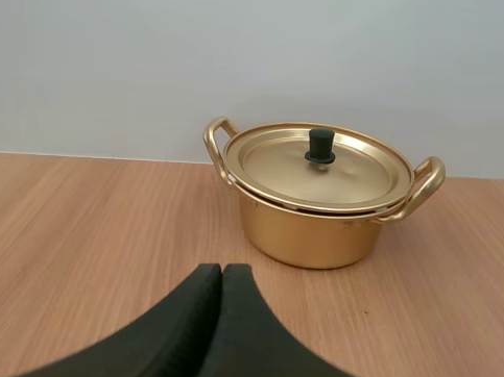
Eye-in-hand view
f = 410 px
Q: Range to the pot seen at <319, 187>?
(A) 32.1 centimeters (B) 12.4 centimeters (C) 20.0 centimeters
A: (A)
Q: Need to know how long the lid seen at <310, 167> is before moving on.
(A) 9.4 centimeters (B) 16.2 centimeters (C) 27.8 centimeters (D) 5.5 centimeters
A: (B)
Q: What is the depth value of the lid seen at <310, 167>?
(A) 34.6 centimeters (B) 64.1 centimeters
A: (A)
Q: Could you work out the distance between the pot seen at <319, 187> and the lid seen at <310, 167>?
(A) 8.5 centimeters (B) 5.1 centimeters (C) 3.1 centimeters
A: (C)
